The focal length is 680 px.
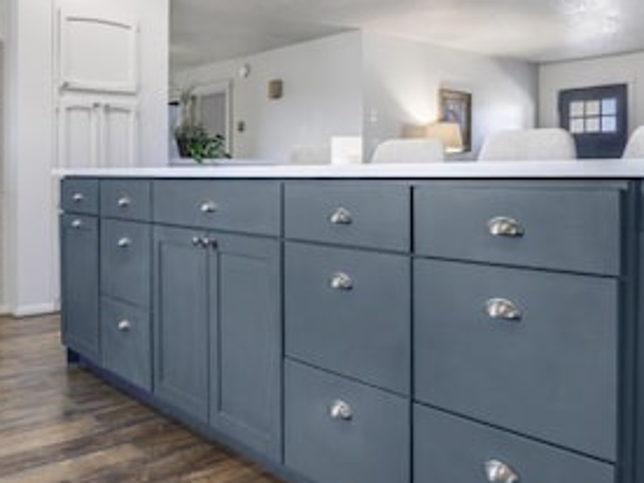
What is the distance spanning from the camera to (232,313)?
6.61ft

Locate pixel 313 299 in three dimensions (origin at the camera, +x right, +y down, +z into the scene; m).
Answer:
(-0.02, 0.14, 1.72)

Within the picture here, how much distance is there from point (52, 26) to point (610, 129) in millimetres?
6584

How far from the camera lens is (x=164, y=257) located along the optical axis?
7.59 ft

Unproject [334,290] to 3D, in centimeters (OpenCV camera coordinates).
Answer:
(3, 11, 166)

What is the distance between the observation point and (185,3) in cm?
584

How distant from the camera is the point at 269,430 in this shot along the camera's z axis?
190cm

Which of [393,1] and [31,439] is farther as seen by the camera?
[393,1]

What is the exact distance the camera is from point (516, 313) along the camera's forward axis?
1264 mm

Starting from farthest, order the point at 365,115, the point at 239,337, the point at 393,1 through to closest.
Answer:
the point at 365,115 → the point at 393,1 → the point at 239,337

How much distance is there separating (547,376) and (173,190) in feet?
4.69

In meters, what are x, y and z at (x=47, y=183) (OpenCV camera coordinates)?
(-1.79, -0.39, 4.40)

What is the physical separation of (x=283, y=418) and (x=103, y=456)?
694 millimetres

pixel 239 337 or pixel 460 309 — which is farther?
pixel 239 337

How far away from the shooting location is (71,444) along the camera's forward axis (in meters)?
2.27

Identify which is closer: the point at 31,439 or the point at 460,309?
the point at 460,309

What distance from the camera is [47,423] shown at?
2.46 metres

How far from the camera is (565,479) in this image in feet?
4.02

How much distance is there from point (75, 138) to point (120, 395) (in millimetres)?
2332

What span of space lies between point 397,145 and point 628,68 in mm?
6573

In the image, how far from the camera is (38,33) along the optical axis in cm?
428

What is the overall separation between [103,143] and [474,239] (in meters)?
3.82

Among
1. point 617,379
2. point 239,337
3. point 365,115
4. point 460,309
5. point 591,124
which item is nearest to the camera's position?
point 617,379
